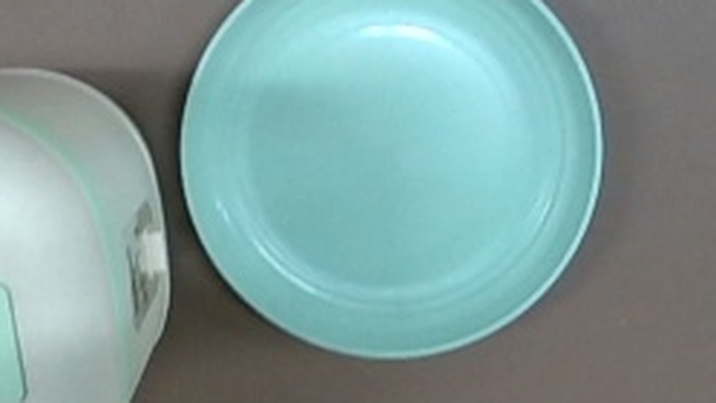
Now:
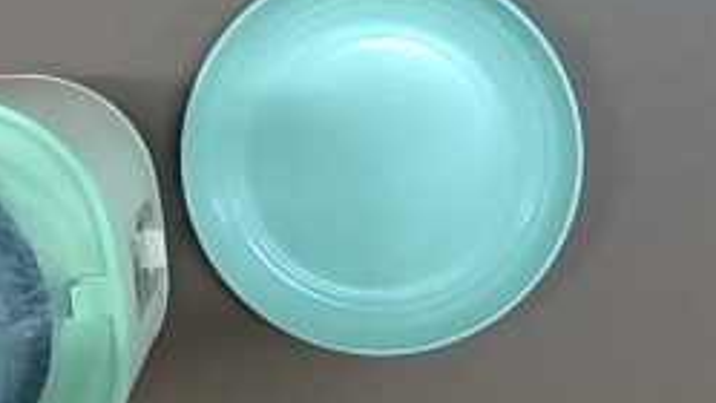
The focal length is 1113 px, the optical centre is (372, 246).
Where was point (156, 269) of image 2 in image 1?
[156, 273]
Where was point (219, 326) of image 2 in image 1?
[224, 327]
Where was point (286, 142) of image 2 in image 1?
[290, 136]
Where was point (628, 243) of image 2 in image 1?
[649, 238]
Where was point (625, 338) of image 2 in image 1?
[646, 336]
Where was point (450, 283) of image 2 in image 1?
[463, 282]
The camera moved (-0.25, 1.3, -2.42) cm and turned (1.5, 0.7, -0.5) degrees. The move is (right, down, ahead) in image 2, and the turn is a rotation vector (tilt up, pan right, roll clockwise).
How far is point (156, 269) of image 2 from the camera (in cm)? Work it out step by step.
In image 1: (156, 273)
Lens distortion: small
Corrected for the turn = (156, 273) rotated by (-1.5, -0.7, 0.5) degrees = (141, 300)
Disparity in y = 300 - 269 = 31 px
Pixels from centre = 300 - 246 = 54 px
Depth = (focal length × move down - pixels from centre × move ahead) / disparity = (1113 × 1.3 - 54 × (-2.42)) / 31 = (1446.9 - (-130.68)) / 31 = 1577.58 / 31 = 50.9 cm
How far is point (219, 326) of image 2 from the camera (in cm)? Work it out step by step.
In image 1: (224, 327)
Lens distortion: small
Corrected for the turn = (224, 327) rotated by (-1.5, -0.7, 0.5) degrees = (209, 355)
Disparity in y = 355 - 326 = 29 px
Pixels from centre = 355 - 246 = 109 px
Depth = (focal length × move down - pixels from centre × move ahead) / disparity = (1113 × 1.3 - 109 × (-2.42)) / 29 = (1446.9 - (-263.78)) / 29 = 1710.68 / 29 = 59.0 cm
